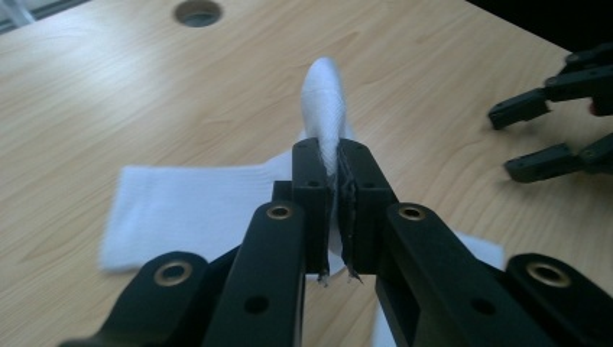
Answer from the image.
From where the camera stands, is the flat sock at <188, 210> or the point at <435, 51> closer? the flat sock at <188, 210>
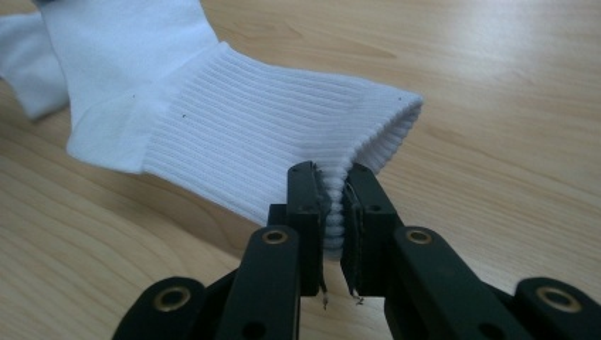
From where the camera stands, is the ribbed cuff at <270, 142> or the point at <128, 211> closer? the ribbed cuff at <270, 142>
